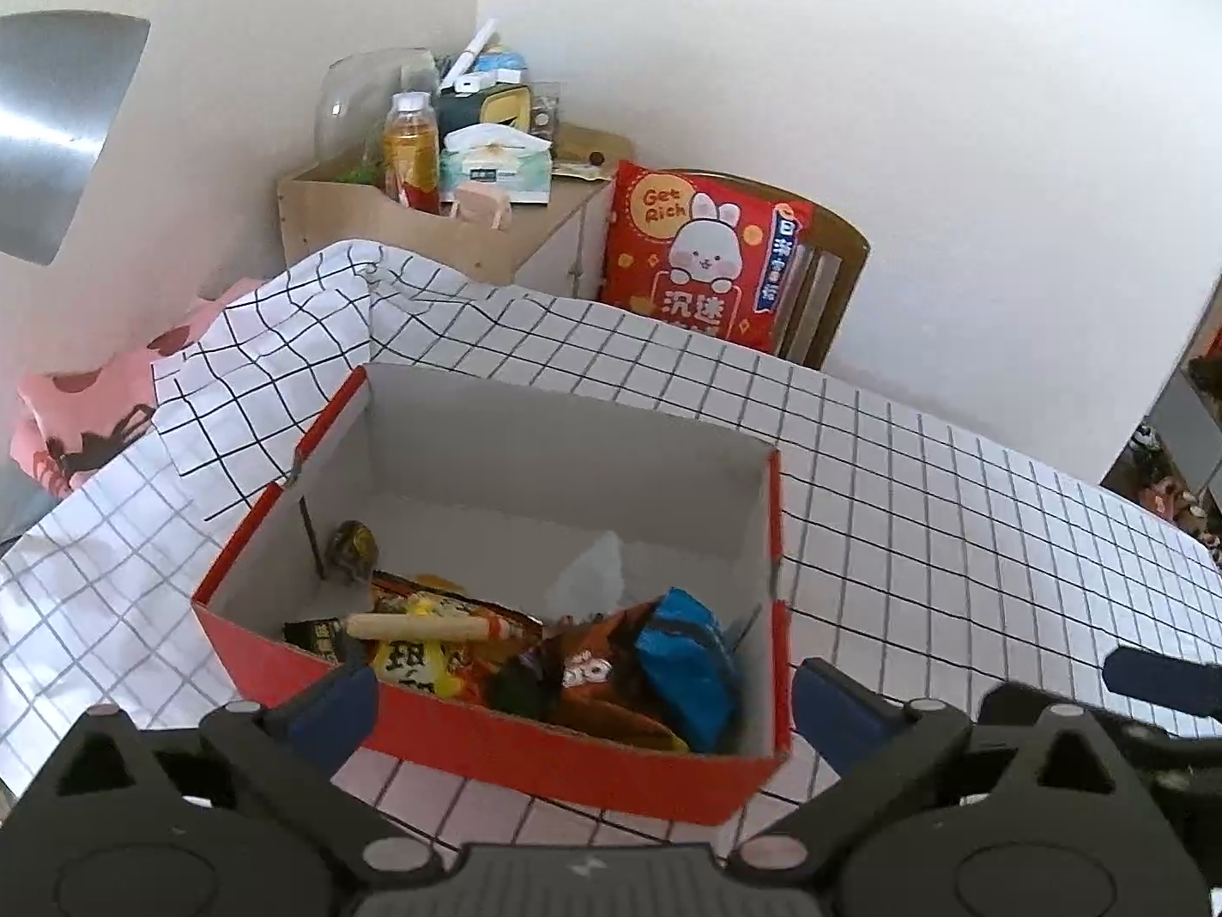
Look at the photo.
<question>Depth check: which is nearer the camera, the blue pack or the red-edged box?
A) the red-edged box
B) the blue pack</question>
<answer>B</answer>
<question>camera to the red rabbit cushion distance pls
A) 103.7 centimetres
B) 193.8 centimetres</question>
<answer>A</answer>
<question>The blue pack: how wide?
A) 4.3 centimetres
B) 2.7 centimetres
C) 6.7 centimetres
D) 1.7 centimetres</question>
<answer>A</answer>
